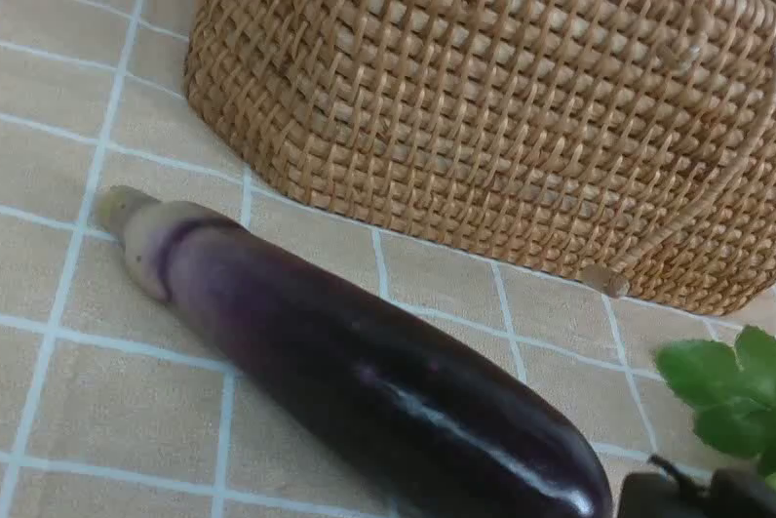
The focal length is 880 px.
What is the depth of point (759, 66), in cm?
25.5
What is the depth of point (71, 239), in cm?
26.2
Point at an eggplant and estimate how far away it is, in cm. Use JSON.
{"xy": [382, 409], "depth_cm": 20.7}
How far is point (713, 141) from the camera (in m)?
0.277
